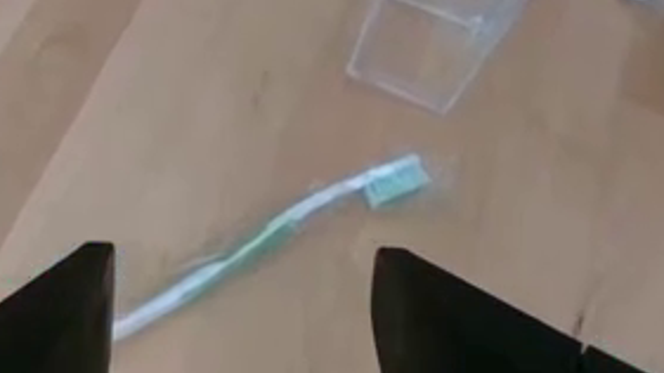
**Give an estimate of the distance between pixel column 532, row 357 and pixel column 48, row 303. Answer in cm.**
4.9cm

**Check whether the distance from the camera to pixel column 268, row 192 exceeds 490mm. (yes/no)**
no

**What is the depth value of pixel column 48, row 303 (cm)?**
8.0cm

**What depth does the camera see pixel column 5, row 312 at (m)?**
0.077m

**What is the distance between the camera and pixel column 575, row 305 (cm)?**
35.7cm

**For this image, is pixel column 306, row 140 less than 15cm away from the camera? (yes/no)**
no

